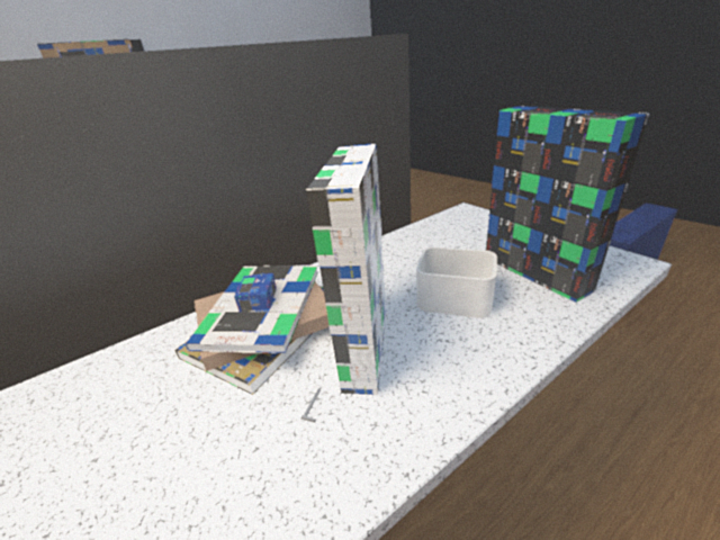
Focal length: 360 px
Is the book @ (x=257, y=324) nearer the camera than point (x=518, y=178), or is it the reverse?
a. point (x=518, y=178)
b. the book @ (x=257, y=324)
b.
Give me the range from the camera to the box @ (x=255, y=293).
a. 24.6 cm
b. 37.3 cm
c. 56.4 cm
c.
Estimate how far from the lens point (x=552, y=278) is.
a. 166.2 cm
b. 103.5 cm
c. 266.9 cm
d. 64.4 cm
d.
